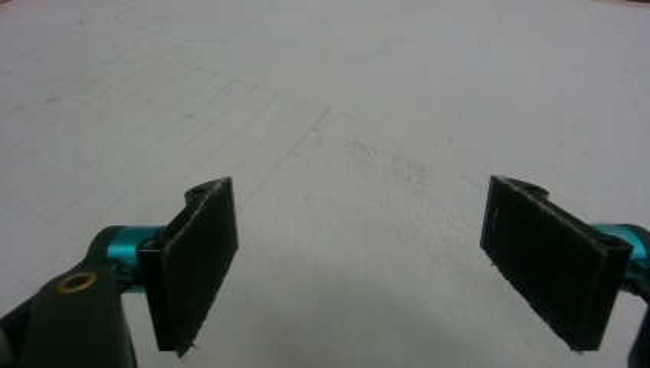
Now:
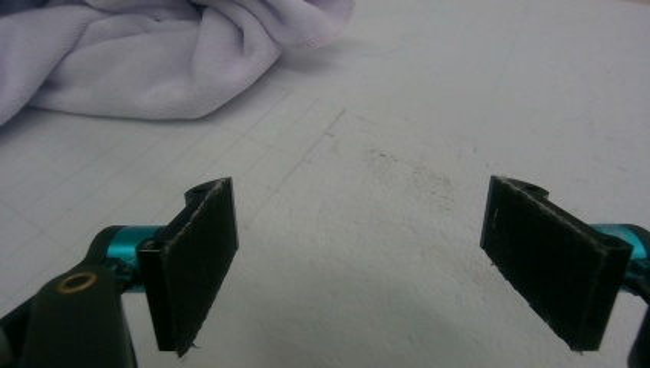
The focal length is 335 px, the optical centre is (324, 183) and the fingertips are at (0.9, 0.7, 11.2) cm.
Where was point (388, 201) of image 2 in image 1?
[368, 188]
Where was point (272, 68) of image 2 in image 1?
[261, 71]
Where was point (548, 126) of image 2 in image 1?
[519, 117]
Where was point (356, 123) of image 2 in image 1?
[340, 119]
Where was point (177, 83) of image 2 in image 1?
[171, 86]
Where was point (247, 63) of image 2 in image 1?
[237, 67]
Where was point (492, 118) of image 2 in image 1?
[467, 111]
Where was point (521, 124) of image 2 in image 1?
[495, 116]
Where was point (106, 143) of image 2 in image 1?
[108, 143]
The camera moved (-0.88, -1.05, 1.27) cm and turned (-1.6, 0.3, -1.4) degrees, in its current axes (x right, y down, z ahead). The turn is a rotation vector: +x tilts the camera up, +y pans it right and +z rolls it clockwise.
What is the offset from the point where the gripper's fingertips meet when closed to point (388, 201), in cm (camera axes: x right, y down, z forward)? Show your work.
Match in image 1: (368, 188)
Lens distortion: small
With the camera's turn undone = (368, 188) rotated by (1.6, -0.3, 1.4) degrees = (366, 180)
Disparity in x = 366 - 388 = -22 px
Pixels from centre = 366 - 324 = 42 px
Depth = (focal length × move right - pixels from centre × move ahead) / disparity = (335 × (-0.88) - 42 × 1.27) / (-22) = (-294.8 - 53.34) / (-22) = -348.14 / (-22) = 15.8 cm
Right of the camera = (x - centre x) × depth / focal length = (388 - 324) × 15.8 / 335 = 3.0 cm
Down from the camera = (y - centre y) × depth / focal length = (201 - 183) × 15.8 / 335 = 0.8 cm
Offset = (right, down, depth) - fingertips = (3.0, 0.8, 15.8) - (0.9, 0.7, 11.2) = (2.1, 0.1, 4.6) cm
Is that point where the fingertips would close? no
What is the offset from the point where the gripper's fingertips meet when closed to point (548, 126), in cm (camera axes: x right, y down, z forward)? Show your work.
Match in image 1: (519, 117)
Lens distortion: small
With the camera's turn undone = (519, 117) rotated by (1.6, -0.3, 1.4) degrees = (519, 112)
Disparity in x = 519 - 548 = -29 px
Pixels from centre = 519 - 324 = 195 px
Depth = (focal length × move right - pixels from centre × move ahead) / disparity = (335 × (-0.88) - 195 × 1.27) / (-29) = (-294.8 - 247.65) / (-29) = -542.45 / (-29) = 18.7 cm
Right of the camera = (x - centre x) × depth / focal length = (548 - 324) × 18.7 / 335 = 12.5 cm
Down from the camera = (y - centre y) × depth / focal length = (126 - 183) × 18.7 / 335 = -3.2 cm
Offset = (right, down, depth) - fingertips = (12.5, -3.2, 18.7) - (0.9, 0.7, 11.2) = (11.6, -3.9, 7.5) cm
Is that point where the fingertips would close? no
